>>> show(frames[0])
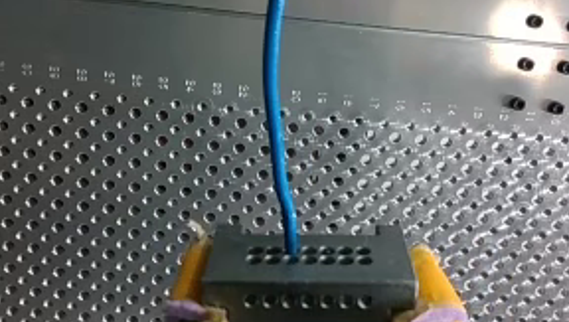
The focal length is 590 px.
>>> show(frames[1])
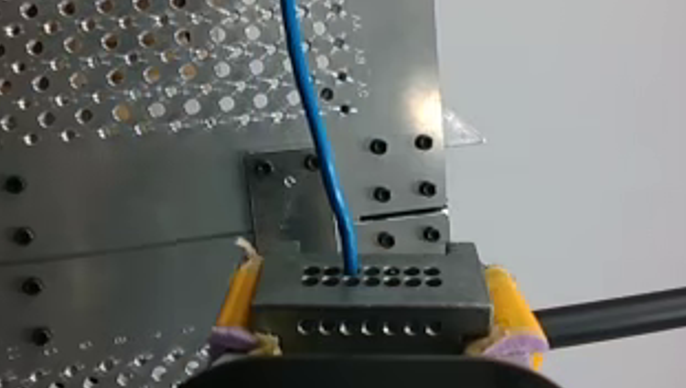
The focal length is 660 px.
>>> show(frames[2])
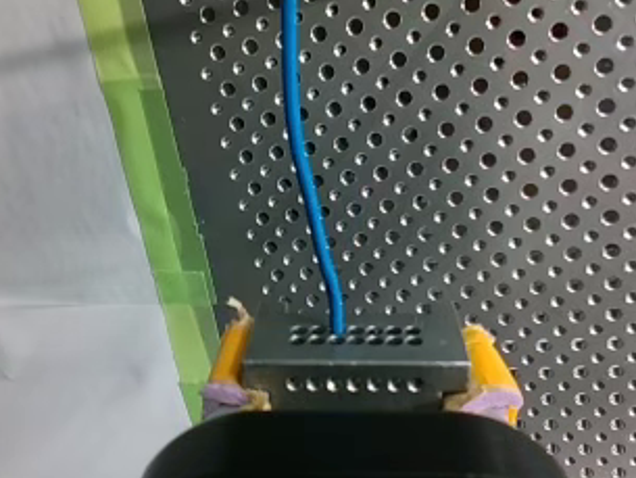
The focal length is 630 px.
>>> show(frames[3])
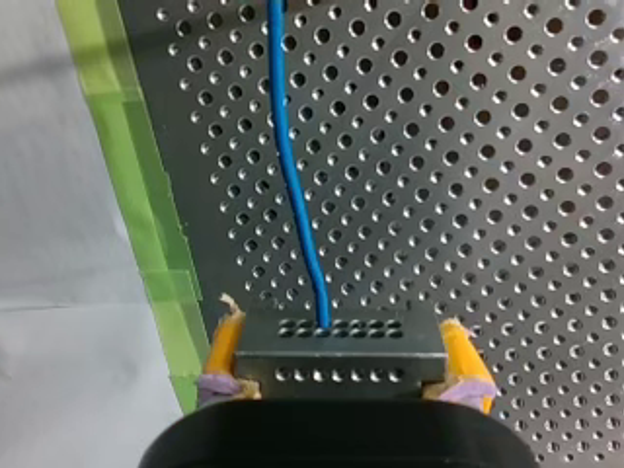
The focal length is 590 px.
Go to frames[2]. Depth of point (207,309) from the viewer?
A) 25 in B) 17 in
B) 17 in
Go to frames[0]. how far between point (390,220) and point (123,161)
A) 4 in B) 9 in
B) 9 in
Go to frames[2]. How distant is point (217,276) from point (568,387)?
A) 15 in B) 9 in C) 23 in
B) 9 in
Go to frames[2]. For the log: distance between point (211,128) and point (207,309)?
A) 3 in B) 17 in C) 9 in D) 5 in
D) 5 in
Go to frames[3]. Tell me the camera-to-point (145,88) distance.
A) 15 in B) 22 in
A) 15 in
